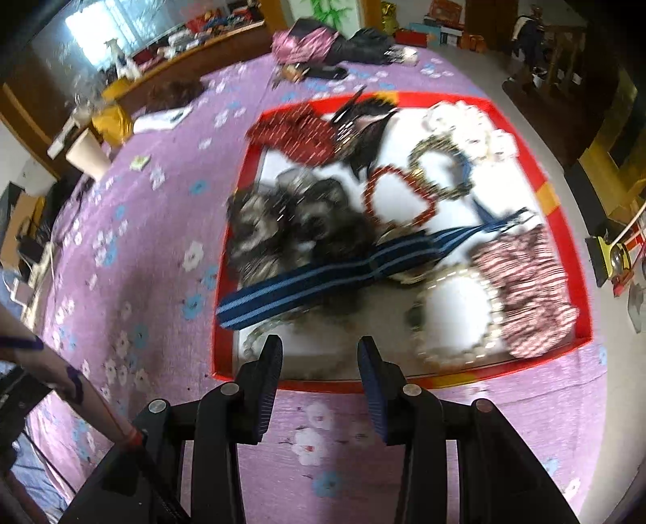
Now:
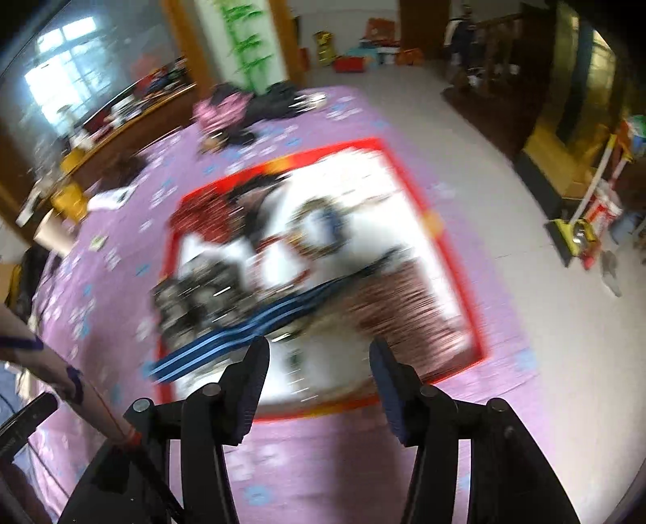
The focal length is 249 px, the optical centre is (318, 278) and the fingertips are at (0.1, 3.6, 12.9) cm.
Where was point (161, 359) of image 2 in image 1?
[230, 295]
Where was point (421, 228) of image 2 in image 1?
[536, 198]
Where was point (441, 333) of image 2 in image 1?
[566, 306]
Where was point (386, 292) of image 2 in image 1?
[521, 251]
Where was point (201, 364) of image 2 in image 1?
[289, 307]
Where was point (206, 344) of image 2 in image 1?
[302, 280]
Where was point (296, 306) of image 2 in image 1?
[424, 247]
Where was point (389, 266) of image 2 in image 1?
[520, 226]
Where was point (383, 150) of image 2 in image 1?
[494, 113]
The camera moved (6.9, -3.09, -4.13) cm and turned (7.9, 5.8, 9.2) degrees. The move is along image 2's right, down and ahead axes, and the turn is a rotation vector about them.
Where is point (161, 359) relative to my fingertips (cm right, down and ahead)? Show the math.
Match in image 1: (230, 295)
Lens distortion: too large to triangulate
Depth by eye ≈ 16.0 cm
Right of the camera ≈ -12.4 cm
Down from the camera ≈ 6.5 cm
Offset = (right, down, depth) - fingertips = (-12.4, 6.5, 16.0) - (0.1, 3.6, 12.9) = (-12.5, 2.9, 3.1) cm
Between the fingers? no
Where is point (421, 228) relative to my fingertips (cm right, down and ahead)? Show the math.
Match in image 1: (536, 198)
Lens distortion: too large to triangulate
Depth by eye ≈ 22.7 cm
Right of the camera ≈ 10.1 cm
Down from the camera ≈ -4.9 cm
Offset = (right, down, depth) - fingertips = (10.1, -4.9, 22.7) - (0.1, 3.6, 12.9) = (10.0, -8.5, 9.8) cm
Between the fingers? no
